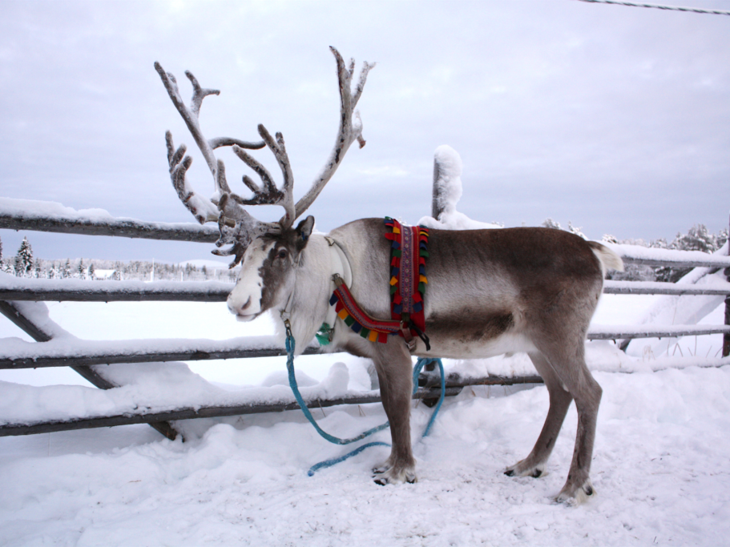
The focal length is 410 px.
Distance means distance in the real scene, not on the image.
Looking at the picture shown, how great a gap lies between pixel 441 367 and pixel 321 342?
3.59 feet

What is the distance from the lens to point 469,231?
2.87m

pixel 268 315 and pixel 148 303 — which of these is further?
pixel 148 303

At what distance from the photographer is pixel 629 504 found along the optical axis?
7.61 feet

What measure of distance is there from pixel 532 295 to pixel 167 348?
97.9 inches

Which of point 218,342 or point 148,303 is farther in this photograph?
point 148,303

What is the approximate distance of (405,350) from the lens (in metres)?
2.61

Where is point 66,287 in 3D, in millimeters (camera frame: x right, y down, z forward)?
(-1988, 95, 2653)

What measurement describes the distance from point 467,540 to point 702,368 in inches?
170

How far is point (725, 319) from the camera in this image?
5.58 metres

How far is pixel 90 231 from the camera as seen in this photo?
2.73m

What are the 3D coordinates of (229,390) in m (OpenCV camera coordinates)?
(-1.02, 0.88, 3.05)

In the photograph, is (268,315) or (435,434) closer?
(268,315)

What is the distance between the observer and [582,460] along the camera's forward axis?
244cm

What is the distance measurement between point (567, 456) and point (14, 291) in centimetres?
382

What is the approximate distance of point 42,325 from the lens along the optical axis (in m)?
2.69

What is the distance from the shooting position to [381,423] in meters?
3.32

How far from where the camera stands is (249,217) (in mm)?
2490

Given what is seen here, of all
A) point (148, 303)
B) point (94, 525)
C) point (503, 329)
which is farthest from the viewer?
point (148, 303)

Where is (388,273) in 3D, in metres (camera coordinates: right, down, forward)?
(0.15, 0.00, 2.64)

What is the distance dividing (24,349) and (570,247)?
139 inches

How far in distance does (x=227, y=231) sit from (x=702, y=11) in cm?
590

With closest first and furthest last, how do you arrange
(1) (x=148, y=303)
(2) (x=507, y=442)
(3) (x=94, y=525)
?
(3) (x=94, y=525) → (2) (x=507, y=442) → (1) (x=148, y=303)
